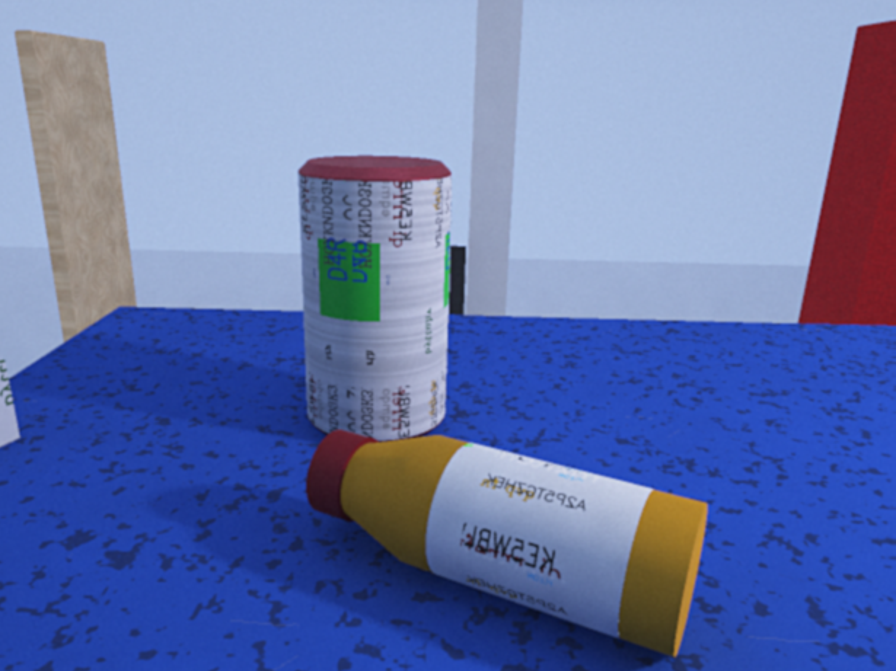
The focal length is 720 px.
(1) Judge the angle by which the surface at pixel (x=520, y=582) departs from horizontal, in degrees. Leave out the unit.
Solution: 80
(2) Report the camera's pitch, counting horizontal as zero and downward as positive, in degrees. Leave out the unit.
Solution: 19
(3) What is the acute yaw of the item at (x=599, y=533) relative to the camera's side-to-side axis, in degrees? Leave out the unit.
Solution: 27
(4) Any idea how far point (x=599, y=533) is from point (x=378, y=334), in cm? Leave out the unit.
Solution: 14
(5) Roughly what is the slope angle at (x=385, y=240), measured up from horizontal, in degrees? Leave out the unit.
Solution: 90
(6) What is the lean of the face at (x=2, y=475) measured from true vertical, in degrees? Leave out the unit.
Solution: 90
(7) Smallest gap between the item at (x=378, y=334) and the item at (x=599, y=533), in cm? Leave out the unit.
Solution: 4
